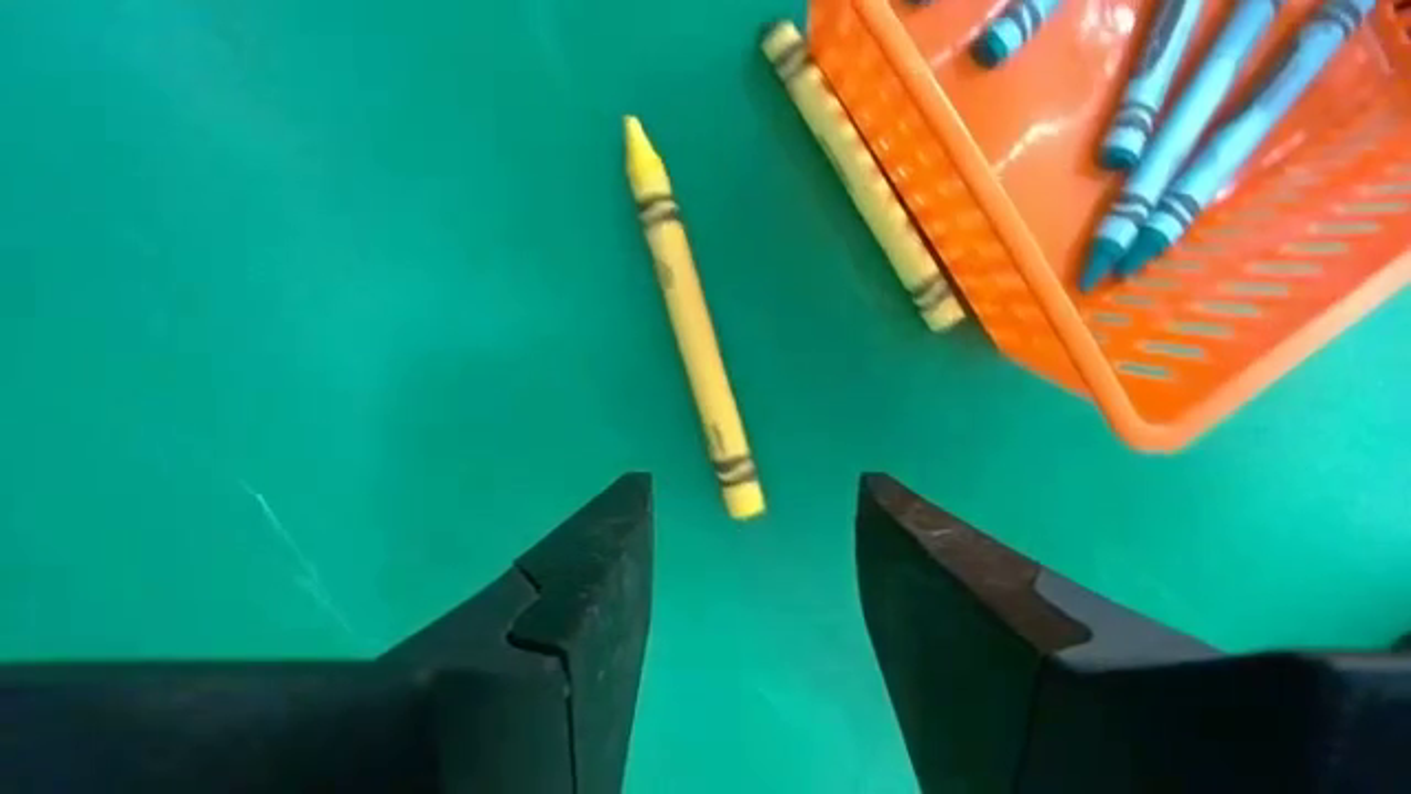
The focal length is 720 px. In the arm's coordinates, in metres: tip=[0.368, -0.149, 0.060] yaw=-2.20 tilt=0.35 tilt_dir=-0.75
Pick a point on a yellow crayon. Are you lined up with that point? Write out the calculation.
Yellow crayon: pixel (737, 475)
Spot straight below the gripper: (735, 472)
Error right in the image ≈ 0.001 m
Error up in the image ≈ -0.001 m
Image right, in the arm's axes = (cos(yaw), sin(yaw)) = (cos(-2.20), sin(-2.20)) = (-0.589, -0.808)
Image up, in the arm's axes = (-sin(yaw), cos(yaw)) = (0.808, -0.589)
Move = error right × image right + error up × image up = 0.001 × (-0.589, -0.808) + (-0.001) × (0.808, -0.589) = (-0.001, 0.000) m
Goal = tip + move = (0.368, -0.149) + (-0.001, 0.000) = (0.367, -0.149) m
Distance to move = √((-0.001)² + 0.000²) = 0.001 m
Lined up (within 0.02 m)? 0.001 < 0.02, so yes
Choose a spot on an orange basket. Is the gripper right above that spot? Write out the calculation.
Orange basket: pixel (1182, 338)
Spot straight below the gripper: (735, 472)
Error right in the image ≈ 0.084 m
Error up in the image ≈ 0.029 m
Image right, in the arm's axes = (cos(yaw), sin(yaw)) = (cos(-2.20), sin(-2.20)) = (-0.589, -0.808)
Image up, in the arm's axes = (-sin(yaw), cos(yaw)) = (0.808, -0.589)
Move = error right × image right + error up × image up = 0.084 × (-0.589, -0.808) + 0.029 × (0.808, -0.589) = (-0.026, -0.085) m
Goal = tip + move = (0.368, -0.149) + (-0.026, -0.085) = (0.342, -0.234) m
Distance to move = √((-0.026)² + (-0.085)²) = 0.089 m
Lined up (within 0.02 m)? 0.089 ≥ 0.02, so no
